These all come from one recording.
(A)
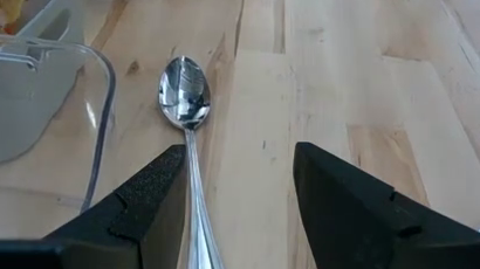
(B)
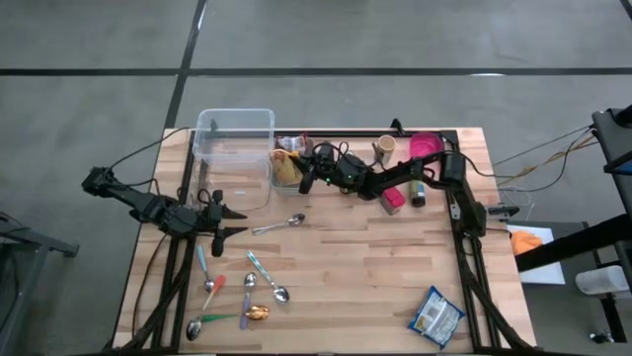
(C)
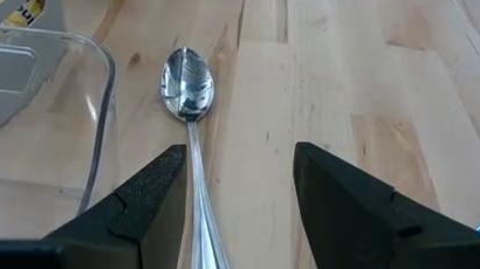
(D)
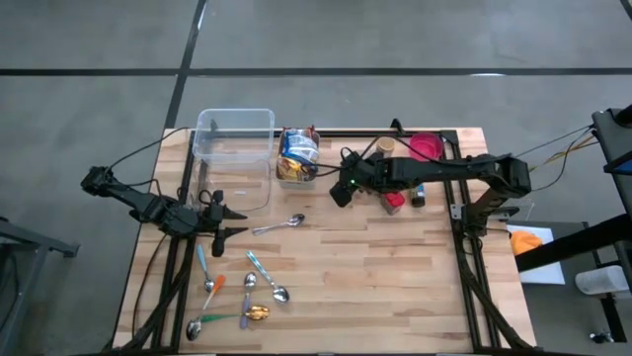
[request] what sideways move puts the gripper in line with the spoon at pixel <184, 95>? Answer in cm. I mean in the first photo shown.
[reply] left 2.7
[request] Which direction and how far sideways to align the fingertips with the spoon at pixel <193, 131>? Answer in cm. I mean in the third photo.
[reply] left 2.0
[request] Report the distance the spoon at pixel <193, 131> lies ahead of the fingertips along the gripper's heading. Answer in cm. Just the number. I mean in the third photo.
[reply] 13.6
